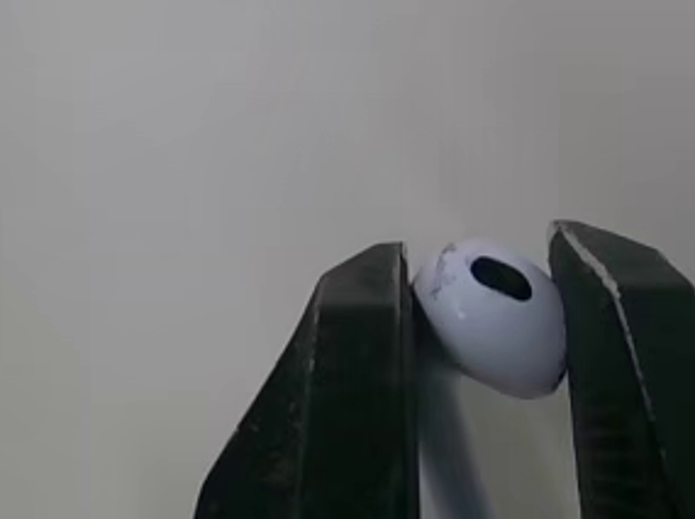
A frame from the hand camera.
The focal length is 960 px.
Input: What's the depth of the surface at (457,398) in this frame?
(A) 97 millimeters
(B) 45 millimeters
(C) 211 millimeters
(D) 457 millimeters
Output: (A) 97 millimeters
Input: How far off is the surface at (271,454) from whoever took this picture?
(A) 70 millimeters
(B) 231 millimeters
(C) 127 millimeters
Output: (A) 70 millimeters
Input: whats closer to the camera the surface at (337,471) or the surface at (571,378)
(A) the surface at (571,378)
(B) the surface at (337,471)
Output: (B) the surface at (337,471)
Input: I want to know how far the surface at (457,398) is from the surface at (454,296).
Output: 13 millimeters
